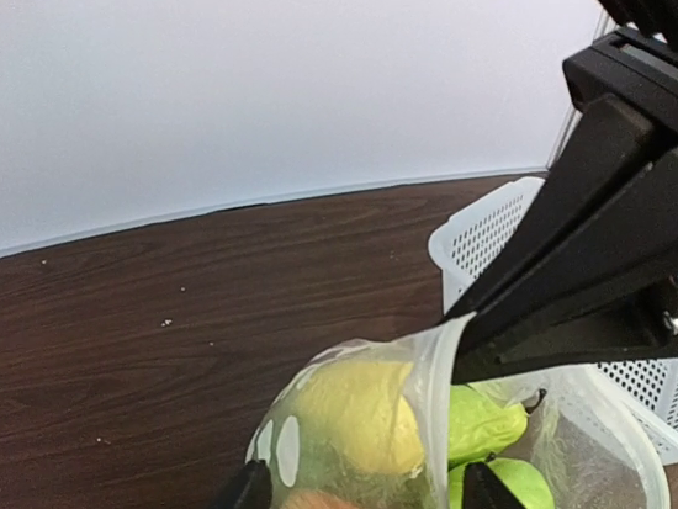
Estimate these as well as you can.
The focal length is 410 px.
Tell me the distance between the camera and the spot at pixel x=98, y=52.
From the viewpoint of this photo, the spot at pixel x=98, y=52 is 38.4cm away.
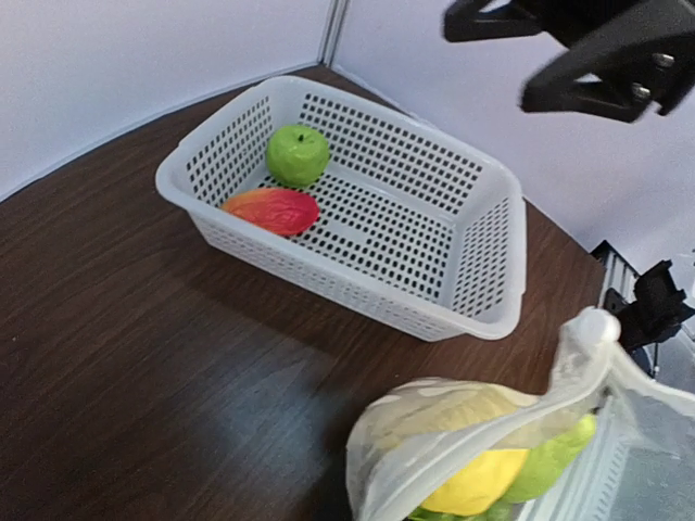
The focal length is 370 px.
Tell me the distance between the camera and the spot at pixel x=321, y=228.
From the viewpoint of this photo, the spot at pixel x=321, y=228 is 42.6cm away.
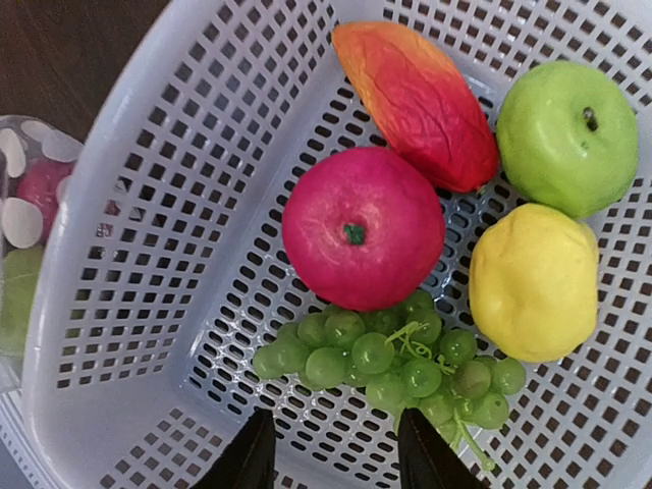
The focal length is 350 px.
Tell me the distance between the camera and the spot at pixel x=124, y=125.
From the viewpoint of this photo, the spot at pixel x=124, y=125 is 10.8cm away.
